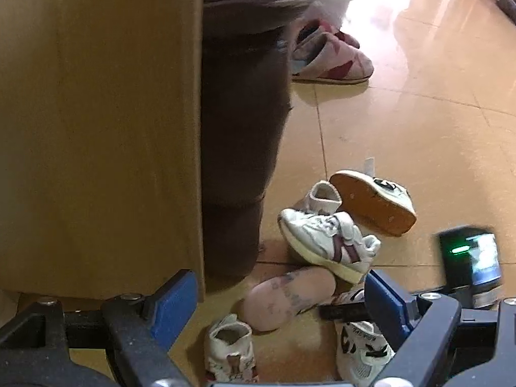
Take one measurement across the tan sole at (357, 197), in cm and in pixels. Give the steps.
Physical size ≈ 16.1 cm
Edges: (330, 178), (405, 232)
Size in pixels = √((405 - 330)² + (232 - 178)²) = 92 px
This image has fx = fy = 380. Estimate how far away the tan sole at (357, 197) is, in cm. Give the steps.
Depth = focal length · physical size / size in pixels = 380 · 16.1 / 92 = 66.5 cm
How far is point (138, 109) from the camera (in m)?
0.205
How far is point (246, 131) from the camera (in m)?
0.280
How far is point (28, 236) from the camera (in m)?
0.302
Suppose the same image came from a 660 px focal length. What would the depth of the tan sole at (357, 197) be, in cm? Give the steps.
Depth = focal length · physical size / size in pixels = 660 · 16.1 / 92 = 115.5 cm
